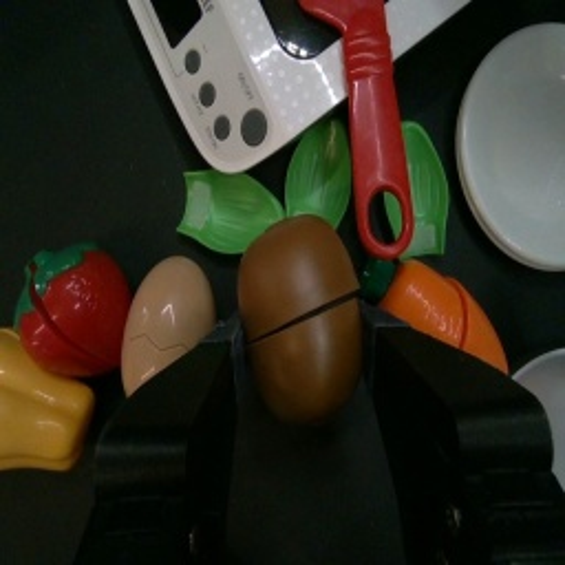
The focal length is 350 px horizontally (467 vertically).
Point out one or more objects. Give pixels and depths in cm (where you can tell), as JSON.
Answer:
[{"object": "red strawberry", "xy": [71, 305], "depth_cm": 15.1}, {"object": "orange carrot", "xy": [440, 310], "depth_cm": 16.0}, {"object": "kiwi", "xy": [301, 314]}, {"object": "yellow pepper", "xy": [32, 409], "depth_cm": 15.6}]

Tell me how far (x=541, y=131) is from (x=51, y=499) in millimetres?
300

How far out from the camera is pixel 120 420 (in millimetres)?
75

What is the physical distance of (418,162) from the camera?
0.597 feet

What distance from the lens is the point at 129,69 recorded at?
19.0cm

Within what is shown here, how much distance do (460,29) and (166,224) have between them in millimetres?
183

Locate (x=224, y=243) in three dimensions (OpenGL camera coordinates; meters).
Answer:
(-0.030, 0.015, -0.178)

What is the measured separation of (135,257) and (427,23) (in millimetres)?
170

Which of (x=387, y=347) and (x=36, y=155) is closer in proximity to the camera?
(x=387, y=347)

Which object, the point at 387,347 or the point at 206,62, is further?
the point at 206,62

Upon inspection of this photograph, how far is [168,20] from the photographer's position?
170mm

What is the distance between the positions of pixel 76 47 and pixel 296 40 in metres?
0.126

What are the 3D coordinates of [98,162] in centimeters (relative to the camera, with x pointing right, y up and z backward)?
(-10.0, 4.9, -18.6)

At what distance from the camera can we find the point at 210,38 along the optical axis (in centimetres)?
16.6

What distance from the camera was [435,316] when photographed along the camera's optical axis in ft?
0.521

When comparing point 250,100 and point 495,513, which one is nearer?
point 495,513

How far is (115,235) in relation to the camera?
0.183 metres

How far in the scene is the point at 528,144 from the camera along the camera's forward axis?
7.27 inches
